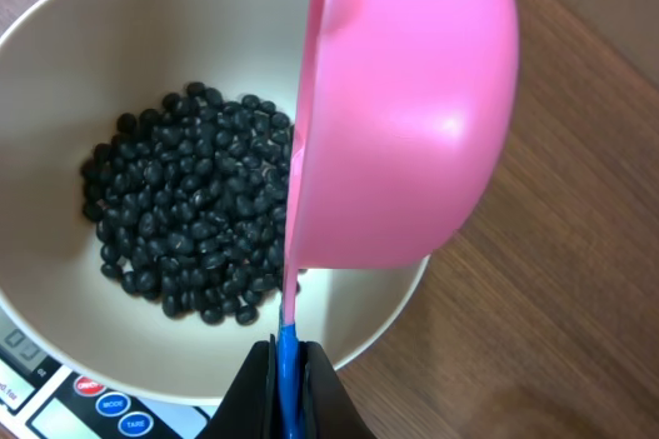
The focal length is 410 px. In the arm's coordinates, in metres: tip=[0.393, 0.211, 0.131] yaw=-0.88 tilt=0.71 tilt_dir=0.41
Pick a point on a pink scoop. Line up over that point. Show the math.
Pink scoop: pixel (410, 68)
Where the gripper would land: (242, 340)
Error right in the picture ≈ 0.011 m
Error up in the picture ≈ 0.052 m
Picture right, in the arm's axes = (cos(yaw), sin(yaw)) = (cos(-0.88), sin(-0.88)) = (0.637, -0.771)
Picture up, in the arm's axes = (-sin(yaw), cos(yaw)) = (0.771, 0.637)
Move = error right · picture right + error up · picture up = 0.011 · (0.637, -0.771) + 0.052 · (0.771, 0.637) = (0.047, 0.025) m
Goal = tip + move = (0.393, 0.211) + (0.047, 0.025) = (0.440, 0.236) m
Length of the move = √(0.047² + 0.025²) = 0.053 m
Lined up before moving (within 0.02 m)? 0.053 ≥ 0.02, so no
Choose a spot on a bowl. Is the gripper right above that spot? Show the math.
Bowl: pixel (108, 46)
Where the gripper would land: (242, 340)
Error right in the picture ≈ -0.064 m
Error up in the picture ≈ 0.120 m
Picture right, in the arm's axes = (cos(yaw), sin(yaw)) = (cos(-0.88), sin(-0.88)) = (0.637, -0.771)
Picture up, in the arm's axes = (-sin(yaw), cos(yaw)) = (0.771, 0.637)
Move = error right · picture right + error up · picture up = -0.064 · (0.637, -0.771) + 0.120 · (0.771, 0.637) = (0.052, 0.126) m
Goal = tip + move = (0.393, 0.211) + (0.052, 0.126) = (0.445, 0.337) m
Length of the move = √(0.052² + 0.126²) = 0.136 m
Lined up (within 0.02 m)? 0.136 ≥ 0.02, so no
